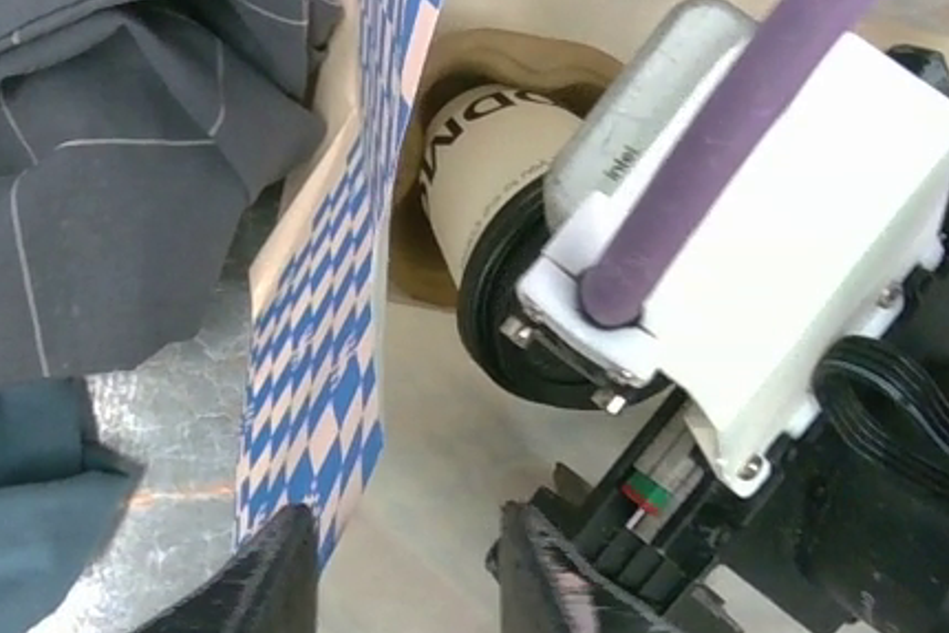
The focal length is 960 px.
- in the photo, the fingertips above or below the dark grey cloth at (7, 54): Below.
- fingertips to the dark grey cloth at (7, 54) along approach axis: 196 mm.
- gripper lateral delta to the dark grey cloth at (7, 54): 125 mm to the left.
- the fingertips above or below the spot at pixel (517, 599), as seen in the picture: Above.
